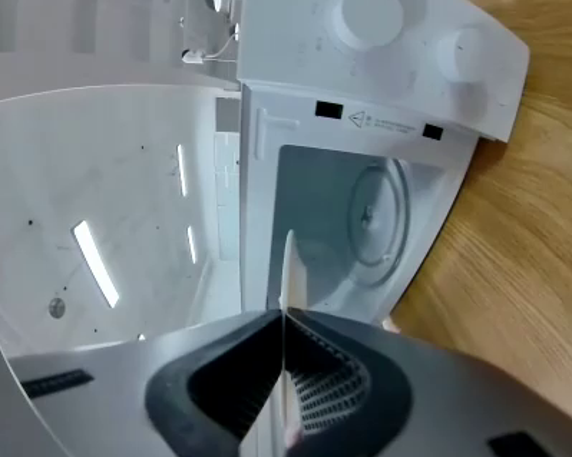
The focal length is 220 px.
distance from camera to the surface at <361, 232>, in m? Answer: 0.391
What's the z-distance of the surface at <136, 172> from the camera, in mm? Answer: 3421
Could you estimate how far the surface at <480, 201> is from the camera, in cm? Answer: 18.8
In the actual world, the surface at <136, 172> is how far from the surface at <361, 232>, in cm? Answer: 429.2
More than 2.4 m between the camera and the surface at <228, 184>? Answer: yep
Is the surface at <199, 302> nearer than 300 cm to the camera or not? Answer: nope
